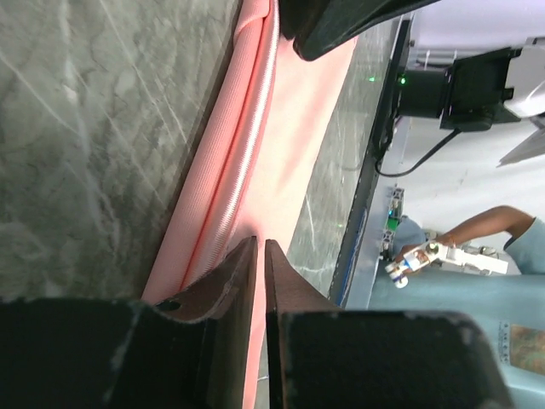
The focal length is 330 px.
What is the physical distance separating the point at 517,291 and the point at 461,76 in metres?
0.716

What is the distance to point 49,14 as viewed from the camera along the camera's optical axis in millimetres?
64

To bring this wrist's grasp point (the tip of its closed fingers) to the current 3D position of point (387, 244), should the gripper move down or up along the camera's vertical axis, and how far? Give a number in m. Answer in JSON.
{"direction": "down", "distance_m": 0.080}

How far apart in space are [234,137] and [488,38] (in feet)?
2.588

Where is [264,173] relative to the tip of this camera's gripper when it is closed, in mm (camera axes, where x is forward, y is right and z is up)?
(2, 3, 33)

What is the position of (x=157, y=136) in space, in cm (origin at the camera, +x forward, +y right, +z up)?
(9.5, -3.3, 2.0)

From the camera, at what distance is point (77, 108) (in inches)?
2.85

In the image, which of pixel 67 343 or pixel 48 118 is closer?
pixel 67 343

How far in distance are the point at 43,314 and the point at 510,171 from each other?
1.595 metres

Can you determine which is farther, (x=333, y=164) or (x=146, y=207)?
(x=333, y=164)

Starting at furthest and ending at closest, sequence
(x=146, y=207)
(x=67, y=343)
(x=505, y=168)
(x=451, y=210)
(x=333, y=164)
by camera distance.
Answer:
(x=451, y=210) → (x=505, y=168) → (x=333, y=164) → (x=146, y=207) → (x=67, y=343)

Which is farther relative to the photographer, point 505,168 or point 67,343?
point 505,168

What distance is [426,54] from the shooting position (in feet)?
2.413

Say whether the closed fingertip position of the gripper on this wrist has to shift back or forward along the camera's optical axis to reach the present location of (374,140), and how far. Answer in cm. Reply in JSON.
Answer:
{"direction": "forward", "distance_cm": 26.6}

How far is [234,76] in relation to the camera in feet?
0.377

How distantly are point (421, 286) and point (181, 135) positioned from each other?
99.2cm

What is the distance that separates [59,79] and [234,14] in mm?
71

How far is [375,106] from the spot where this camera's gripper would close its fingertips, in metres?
0.318

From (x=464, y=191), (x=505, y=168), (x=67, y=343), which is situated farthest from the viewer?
(x=464, y=191)

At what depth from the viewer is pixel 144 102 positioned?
0.291 feet

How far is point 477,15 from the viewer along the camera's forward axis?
0.636 m

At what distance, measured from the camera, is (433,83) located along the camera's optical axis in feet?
1.385

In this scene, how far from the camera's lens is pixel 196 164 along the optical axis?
11.0 cm

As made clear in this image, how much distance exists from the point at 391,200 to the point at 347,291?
50.3 centimetres

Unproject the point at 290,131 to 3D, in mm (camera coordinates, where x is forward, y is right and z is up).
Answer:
(165, 10, 37)

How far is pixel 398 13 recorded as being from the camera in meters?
0.122

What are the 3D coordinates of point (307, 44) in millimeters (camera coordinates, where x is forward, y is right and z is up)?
(123, 14, 60)
